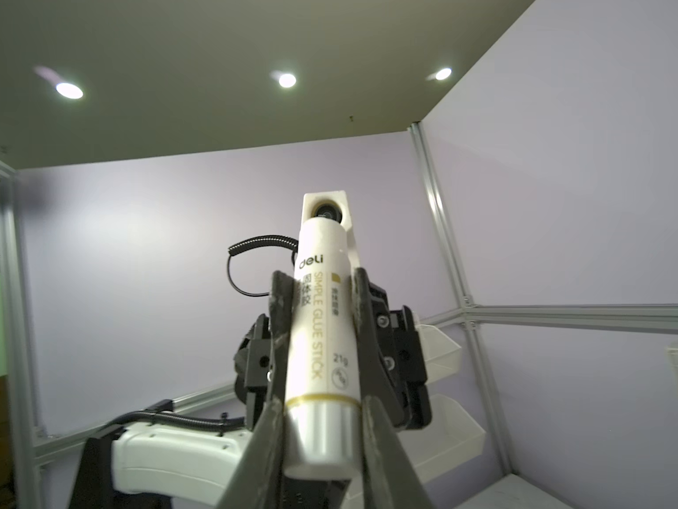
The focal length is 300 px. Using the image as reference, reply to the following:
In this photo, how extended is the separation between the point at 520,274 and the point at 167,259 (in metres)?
0.84

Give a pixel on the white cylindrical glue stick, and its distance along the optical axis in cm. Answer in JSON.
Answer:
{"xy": [321, 347], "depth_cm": 9.6}

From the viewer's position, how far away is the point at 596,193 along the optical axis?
0.55 metres

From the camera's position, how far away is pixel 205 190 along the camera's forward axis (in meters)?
0.74

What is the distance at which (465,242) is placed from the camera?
86.5cm

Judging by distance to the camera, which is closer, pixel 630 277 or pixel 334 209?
pixel 334 209

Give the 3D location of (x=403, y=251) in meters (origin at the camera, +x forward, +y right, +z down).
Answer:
(0.882, 0.185, -0.010)

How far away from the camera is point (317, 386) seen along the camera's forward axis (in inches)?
3.44

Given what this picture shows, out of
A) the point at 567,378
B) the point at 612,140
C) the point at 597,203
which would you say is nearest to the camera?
the point at 612,140

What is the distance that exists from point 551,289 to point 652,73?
377 mm

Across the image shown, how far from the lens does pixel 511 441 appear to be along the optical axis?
85.6 cm

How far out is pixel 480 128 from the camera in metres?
0.74

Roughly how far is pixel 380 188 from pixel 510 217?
0.34m

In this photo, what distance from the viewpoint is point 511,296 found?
76.2cm

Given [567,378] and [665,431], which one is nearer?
[665,431]

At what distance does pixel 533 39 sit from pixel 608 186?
0.30 metres

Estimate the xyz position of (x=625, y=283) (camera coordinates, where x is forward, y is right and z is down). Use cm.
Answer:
(54.0, 48.5, 4.5)

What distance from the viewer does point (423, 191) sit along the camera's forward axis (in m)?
0.94
